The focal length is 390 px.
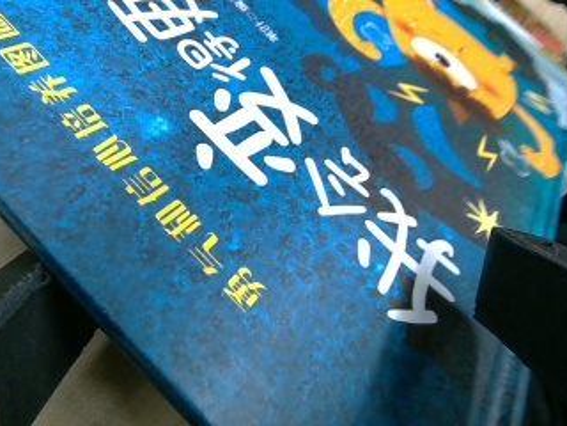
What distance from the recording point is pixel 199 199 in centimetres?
8.2

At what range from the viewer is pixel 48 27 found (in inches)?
3.40

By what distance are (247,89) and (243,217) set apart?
0.135 ft

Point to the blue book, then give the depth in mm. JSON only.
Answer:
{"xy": [234, 178], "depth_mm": 89}

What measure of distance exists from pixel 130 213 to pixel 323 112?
0.227 ft

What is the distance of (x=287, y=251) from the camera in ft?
0.28

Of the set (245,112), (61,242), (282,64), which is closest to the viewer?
(61,242)

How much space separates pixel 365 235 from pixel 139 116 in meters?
0.06

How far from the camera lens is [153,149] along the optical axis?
0.272 feet

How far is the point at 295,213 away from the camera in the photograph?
0.302 ft

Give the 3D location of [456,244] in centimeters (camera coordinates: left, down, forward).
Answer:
(-4.9, 0.9, 11.3)

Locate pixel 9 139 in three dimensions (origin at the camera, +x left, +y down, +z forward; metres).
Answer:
(0.053, -0.014, 0.070)

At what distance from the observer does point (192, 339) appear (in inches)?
2.68

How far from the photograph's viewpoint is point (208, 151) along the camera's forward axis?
90 millimetres

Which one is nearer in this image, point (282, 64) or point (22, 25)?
point (22, 25)

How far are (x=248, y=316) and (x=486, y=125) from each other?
14.7 cm

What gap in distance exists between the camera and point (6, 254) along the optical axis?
10.3cm
